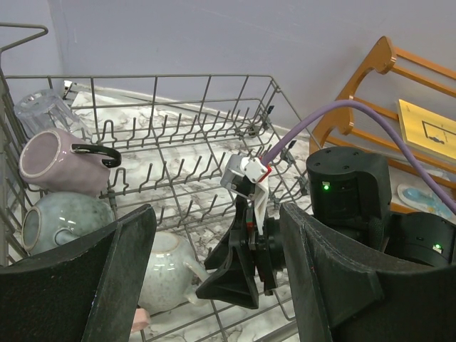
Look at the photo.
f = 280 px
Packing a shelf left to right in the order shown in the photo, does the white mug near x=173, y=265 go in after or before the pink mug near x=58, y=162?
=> After
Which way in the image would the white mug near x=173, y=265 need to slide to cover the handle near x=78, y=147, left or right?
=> Left
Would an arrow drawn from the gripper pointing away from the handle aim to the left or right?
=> Right
